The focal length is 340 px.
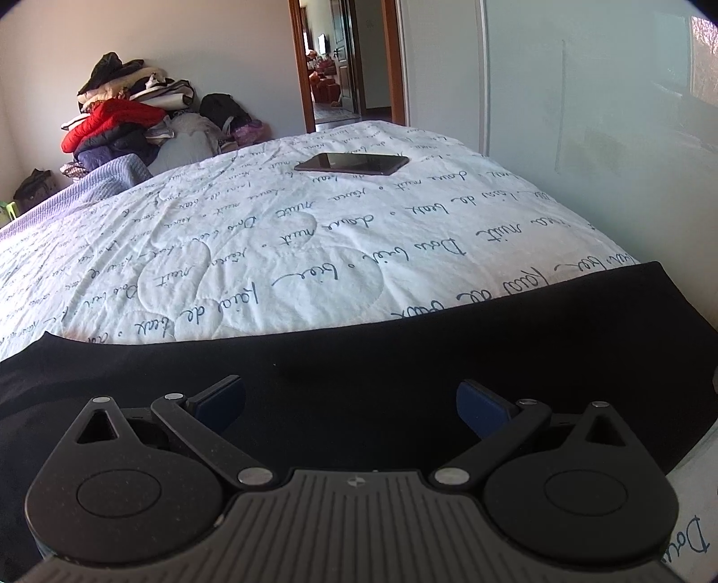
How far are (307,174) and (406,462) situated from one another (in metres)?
0.399

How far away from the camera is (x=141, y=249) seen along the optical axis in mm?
342

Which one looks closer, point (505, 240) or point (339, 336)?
point (339, 336)

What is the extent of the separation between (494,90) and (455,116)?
279 millimetres

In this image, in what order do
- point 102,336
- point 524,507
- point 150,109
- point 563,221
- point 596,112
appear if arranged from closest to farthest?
point 524,507 < point 102,336 < point 563,221 < point 596,112 < point 150,109

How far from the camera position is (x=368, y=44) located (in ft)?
10.284

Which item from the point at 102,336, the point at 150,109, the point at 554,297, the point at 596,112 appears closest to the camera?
the point at 554,297

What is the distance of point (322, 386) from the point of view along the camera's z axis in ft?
0.550

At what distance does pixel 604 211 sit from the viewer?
493 mm

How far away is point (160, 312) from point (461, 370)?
234 millimetres

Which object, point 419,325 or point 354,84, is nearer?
point 419,325

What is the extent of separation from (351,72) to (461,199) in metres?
4.208

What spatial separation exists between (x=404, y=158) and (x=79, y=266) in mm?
483

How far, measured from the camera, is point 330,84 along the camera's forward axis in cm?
367.1

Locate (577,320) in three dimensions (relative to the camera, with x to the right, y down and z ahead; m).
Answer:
(0.135, 0.013, 0.170)

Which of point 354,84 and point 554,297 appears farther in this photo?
point 354,84

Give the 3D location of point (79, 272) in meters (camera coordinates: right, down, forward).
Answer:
(-0.363, -0.036, 0.329)

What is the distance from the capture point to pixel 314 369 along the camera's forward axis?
0.177 meters

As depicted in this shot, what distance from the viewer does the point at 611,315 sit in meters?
0.167

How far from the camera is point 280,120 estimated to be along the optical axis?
227.3cm

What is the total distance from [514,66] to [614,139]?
0.333 metres

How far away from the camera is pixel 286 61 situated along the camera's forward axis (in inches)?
77.89

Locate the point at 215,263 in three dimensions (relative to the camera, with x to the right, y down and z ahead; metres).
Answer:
(-0.129, -0.034, 0.290)
